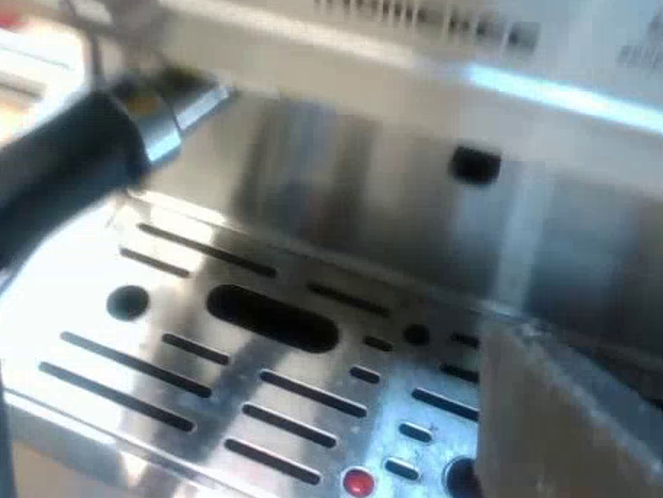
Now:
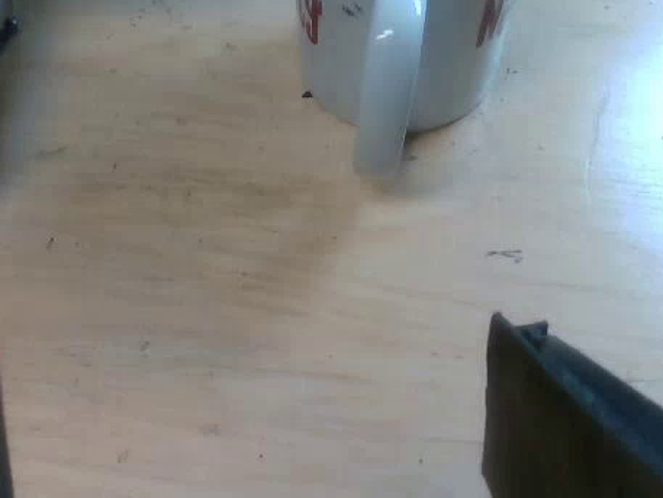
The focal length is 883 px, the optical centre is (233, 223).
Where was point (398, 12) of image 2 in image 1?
out of view
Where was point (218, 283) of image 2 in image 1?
out of view
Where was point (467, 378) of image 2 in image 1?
out of view
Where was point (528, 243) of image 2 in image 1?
out of view
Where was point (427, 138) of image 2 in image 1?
out of view
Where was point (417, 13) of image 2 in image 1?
out of view
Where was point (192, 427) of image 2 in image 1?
out of view
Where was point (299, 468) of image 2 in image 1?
out of view
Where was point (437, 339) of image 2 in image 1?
out of view
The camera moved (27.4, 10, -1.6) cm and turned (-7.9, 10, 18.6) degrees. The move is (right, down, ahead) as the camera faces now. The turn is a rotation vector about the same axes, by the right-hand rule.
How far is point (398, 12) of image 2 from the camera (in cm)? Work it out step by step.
Same point in image 1: out of view, so can't triangulate
Depth by eye ~ 26.6 cm
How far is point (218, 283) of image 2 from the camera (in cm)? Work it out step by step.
Same point in image 1: out of view, so can't triangulate
Depth by eye ~ 31.4 cm
